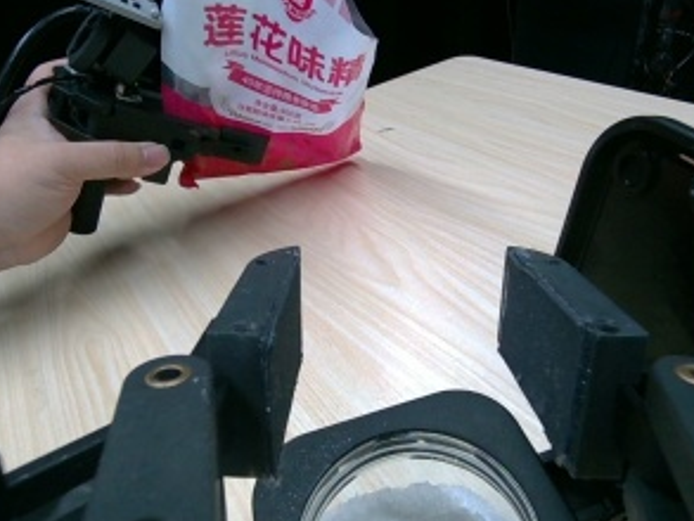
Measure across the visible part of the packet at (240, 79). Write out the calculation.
True size ≈ 13.5 cm
Edges: (162, 79), (368, 79)
Apparent size = 368 − 162 = 206 px
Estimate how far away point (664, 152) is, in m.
0.097
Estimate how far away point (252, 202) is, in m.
0.422
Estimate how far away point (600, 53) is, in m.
1.384
